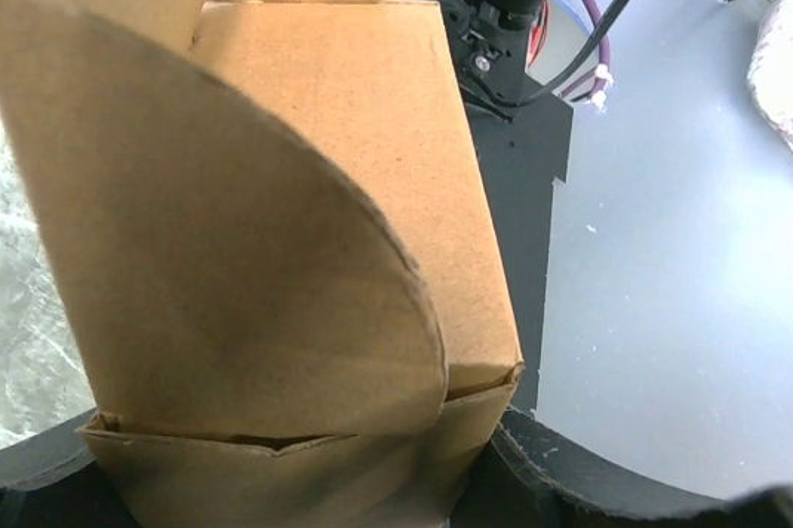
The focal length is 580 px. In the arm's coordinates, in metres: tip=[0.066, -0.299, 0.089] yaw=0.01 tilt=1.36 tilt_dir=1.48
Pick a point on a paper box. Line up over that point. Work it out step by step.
Paper box: pixel (267, 235)
Spot straight below the gripper: (323, 370)
Gap right in the image ≈ -0.041 m
Gap up in the image ≈ -0.019 m (measured parallel to the ground, though from here the point appears above the landing spot)
Image right, in the arm's axes = (cos(yaw), sin(yaw)) = (cos(0.01), sin(0.01)) = (1.000, 0.010)
Image up, in the arm's axes = (-sin(yaw), cos(yaw)) = (-0.010, 1.000)
Move = gap right × image right + gap up × image up = -0.041 × (1.000, 0.010) + (-0.019) × (-0.010, 1.000) = (-0.041, -0.019) m
New position = tip + move = (0.066, -0.299) + (-0.041, -0.019) = (0.025, -0.318) m
Distance to move = √((-0.041)² + (-0.019)²) = 0.045 m
Already lined up (within 0.02 m)? 0.045 ≥ 0.02, so no
